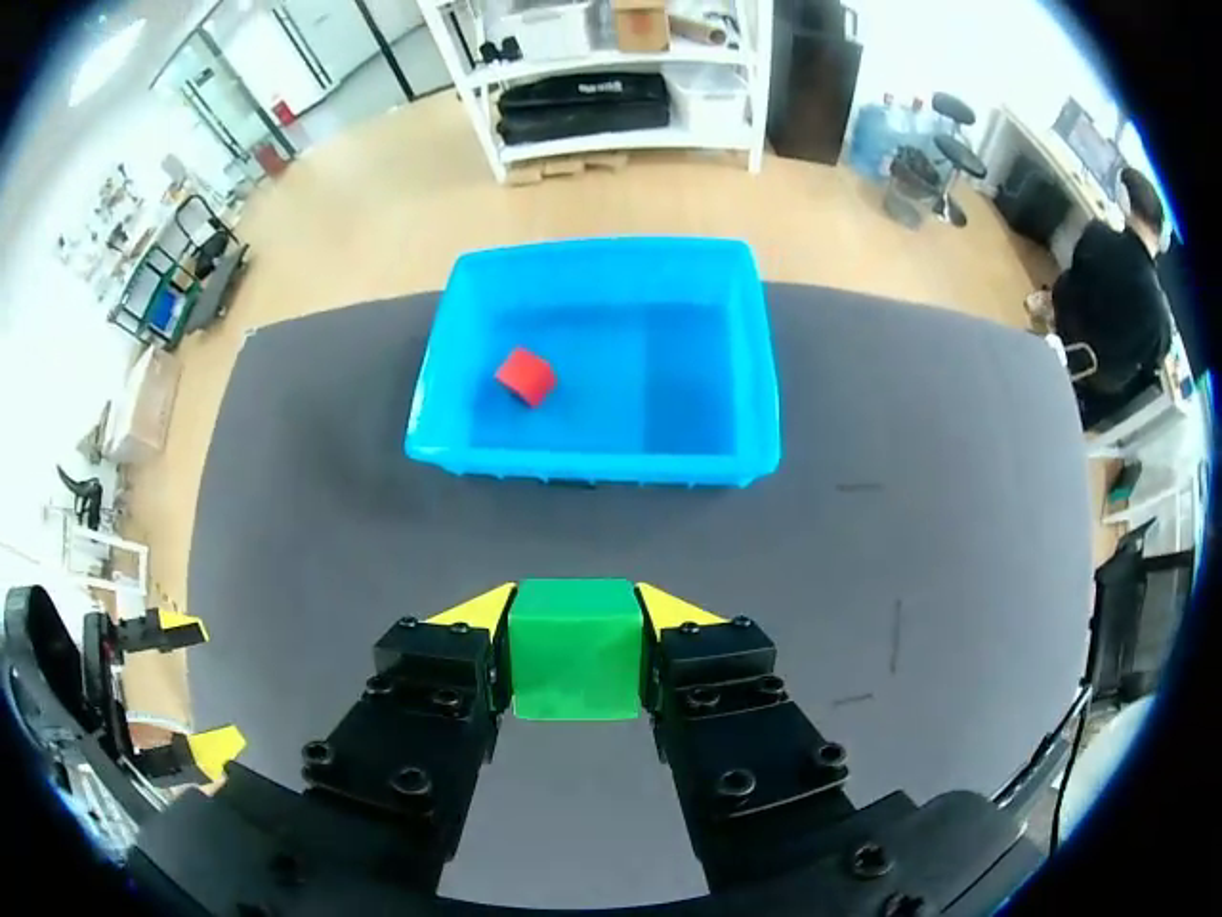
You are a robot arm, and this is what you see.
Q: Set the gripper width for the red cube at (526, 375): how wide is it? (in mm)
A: 40 mm.
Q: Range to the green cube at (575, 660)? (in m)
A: 0.089 m.
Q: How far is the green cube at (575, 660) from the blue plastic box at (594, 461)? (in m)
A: 0.137 m.
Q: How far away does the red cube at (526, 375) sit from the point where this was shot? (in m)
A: 0.287 m.
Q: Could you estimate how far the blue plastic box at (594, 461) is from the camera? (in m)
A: 0.219 m.
